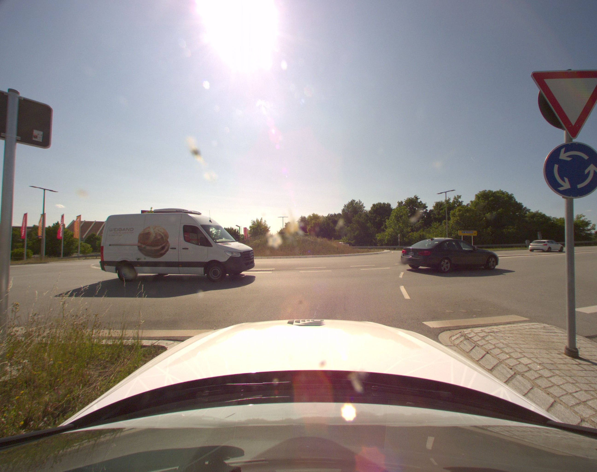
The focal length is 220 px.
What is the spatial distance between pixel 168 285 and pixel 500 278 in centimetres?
1148

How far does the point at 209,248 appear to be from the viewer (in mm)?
8034

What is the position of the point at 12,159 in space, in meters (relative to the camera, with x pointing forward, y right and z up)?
(2.35, -3.05, 0.78)

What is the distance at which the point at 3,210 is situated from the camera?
2242 mm

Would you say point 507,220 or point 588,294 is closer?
point 588,294

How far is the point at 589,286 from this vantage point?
6.45 metres

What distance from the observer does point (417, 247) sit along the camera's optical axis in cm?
949

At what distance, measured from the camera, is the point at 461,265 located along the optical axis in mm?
9664

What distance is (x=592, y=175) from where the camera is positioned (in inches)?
95.2

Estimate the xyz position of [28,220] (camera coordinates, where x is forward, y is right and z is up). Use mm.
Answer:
(35467, -43568, 2242)

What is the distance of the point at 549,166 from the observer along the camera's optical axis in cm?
243

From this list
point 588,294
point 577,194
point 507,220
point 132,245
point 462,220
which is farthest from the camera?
point 507,220

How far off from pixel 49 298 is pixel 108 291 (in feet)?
4.13

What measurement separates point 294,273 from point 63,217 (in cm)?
4932

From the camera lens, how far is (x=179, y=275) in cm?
974

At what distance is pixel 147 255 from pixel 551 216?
8367 cm

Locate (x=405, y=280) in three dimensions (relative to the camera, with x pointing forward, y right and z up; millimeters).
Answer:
(7666, 3514, -1550)

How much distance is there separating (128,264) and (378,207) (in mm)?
66640

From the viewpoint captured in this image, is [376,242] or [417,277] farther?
[376,242]

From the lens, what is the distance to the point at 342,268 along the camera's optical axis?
11130 mm

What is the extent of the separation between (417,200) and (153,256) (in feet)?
223

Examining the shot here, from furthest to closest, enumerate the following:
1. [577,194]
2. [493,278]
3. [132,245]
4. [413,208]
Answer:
[413,208] > [132,245] > [493,278] > [577,194]
